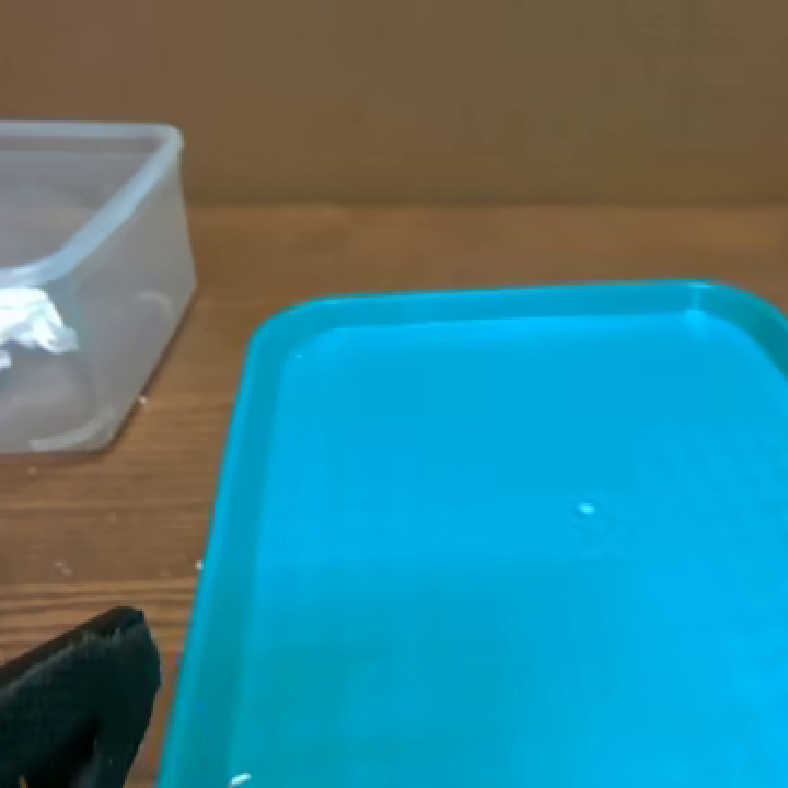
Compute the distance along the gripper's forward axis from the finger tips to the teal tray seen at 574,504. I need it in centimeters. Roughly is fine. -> 19
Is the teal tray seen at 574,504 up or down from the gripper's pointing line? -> down
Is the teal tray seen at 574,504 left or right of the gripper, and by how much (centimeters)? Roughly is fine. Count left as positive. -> -3
